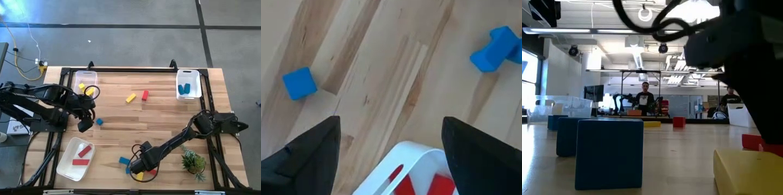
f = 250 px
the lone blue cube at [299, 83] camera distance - 27.8 cm
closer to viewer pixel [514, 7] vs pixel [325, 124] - pixel [325, 124]
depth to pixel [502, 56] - 35.9 cm
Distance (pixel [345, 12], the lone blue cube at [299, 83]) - 11.0 cm
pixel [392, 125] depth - 34.4 cm
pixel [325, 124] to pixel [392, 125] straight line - 25.3 cm
